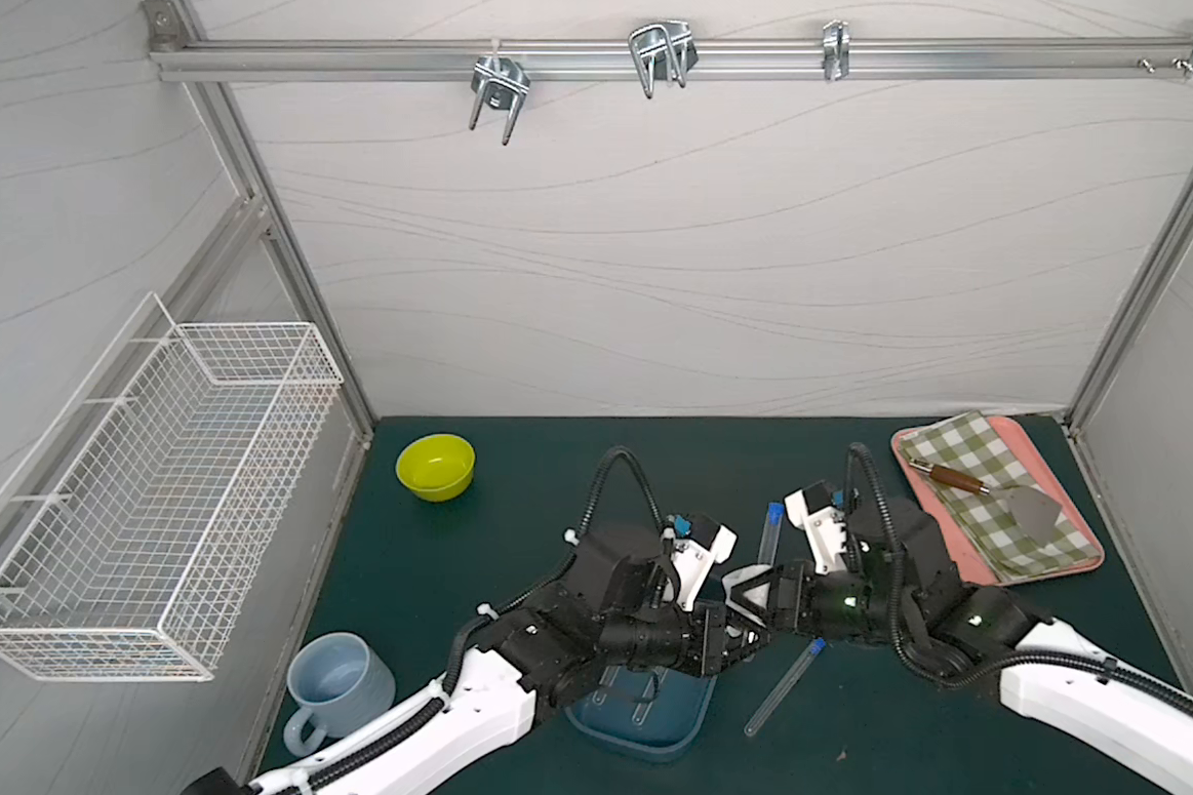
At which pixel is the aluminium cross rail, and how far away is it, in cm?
(168, 58), 78.5 cm
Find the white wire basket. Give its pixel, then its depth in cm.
(140, 540), 69.6 cm
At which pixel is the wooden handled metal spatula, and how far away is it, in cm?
(1031, 510), 110.3 cm
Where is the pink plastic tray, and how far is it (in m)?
(1012, 437), 1.209 m
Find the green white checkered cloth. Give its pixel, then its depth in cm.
(968, 444), 119.4 cm
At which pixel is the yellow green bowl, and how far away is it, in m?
(436, 468), 1.139 m
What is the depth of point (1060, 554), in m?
1.056
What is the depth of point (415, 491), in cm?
111.2
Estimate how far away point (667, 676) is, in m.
0.940
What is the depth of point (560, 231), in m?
1.008
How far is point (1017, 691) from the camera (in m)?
0.544
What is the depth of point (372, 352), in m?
1.165
